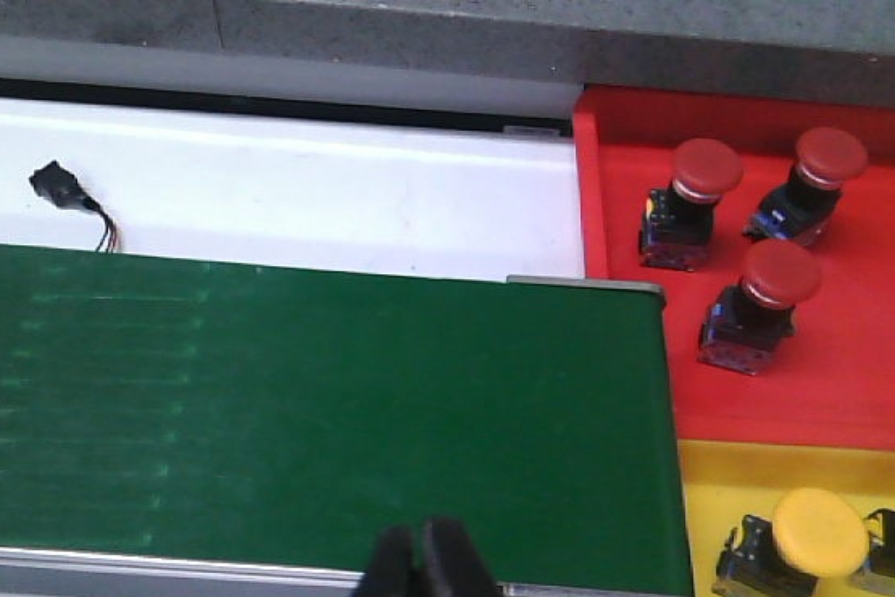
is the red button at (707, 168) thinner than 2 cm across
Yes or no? No.
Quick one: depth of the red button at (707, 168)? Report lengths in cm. 42.0
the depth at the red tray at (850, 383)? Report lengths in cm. 44.4
